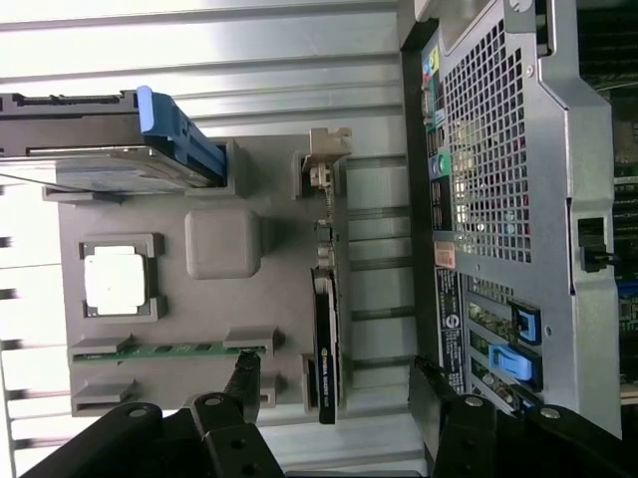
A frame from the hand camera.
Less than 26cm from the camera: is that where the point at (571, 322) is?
Yes
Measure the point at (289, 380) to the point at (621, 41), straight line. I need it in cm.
~35.7cm
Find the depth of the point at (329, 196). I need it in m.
~0.232m
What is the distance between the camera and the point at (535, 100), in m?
~0.155m
